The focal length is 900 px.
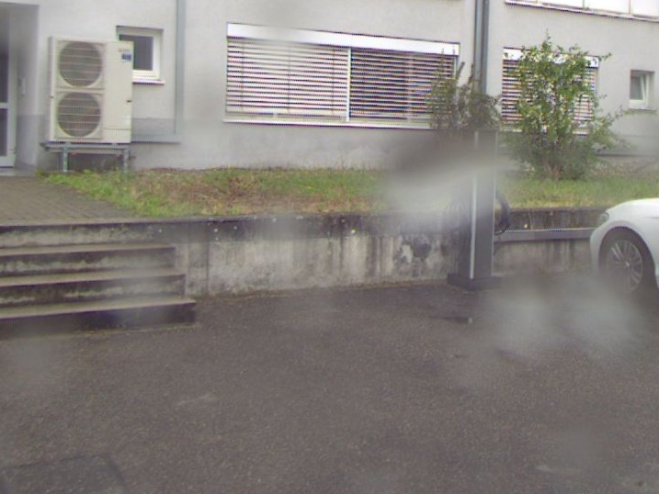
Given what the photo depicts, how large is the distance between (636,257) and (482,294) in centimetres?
142

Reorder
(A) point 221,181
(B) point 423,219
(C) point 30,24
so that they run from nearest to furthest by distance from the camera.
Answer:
(B) point 423,219 → (A) point 221,181 → (C) point 30,24

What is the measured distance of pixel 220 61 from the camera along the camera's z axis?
43.7 ft

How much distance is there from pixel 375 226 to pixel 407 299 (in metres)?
0.73

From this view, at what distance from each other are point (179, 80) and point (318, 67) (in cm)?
236

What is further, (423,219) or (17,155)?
(17,155)

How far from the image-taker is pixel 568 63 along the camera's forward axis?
13.5 metres

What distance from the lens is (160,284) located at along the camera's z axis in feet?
23.3

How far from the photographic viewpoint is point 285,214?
8.14 meters

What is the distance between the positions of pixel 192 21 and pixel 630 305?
782cm

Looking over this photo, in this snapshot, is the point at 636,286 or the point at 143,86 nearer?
the point at 636,286

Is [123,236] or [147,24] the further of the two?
[147,24]

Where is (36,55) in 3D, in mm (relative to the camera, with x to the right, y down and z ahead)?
(-3909, -2465, 12094)

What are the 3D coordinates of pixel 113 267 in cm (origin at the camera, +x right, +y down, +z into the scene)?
(-165, 14, 709)

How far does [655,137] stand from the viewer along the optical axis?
58.5ft

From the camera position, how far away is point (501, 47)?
1581 cm

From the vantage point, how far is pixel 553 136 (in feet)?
46.5

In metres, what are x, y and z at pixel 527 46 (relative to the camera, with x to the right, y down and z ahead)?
(3.15, -3.06, 14.05)

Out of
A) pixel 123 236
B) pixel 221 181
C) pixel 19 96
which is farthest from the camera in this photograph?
pixel 19 96

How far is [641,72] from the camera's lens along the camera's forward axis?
58.2ft

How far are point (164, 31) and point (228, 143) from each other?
1848mm

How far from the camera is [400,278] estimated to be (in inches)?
343

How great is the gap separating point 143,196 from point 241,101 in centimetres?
533
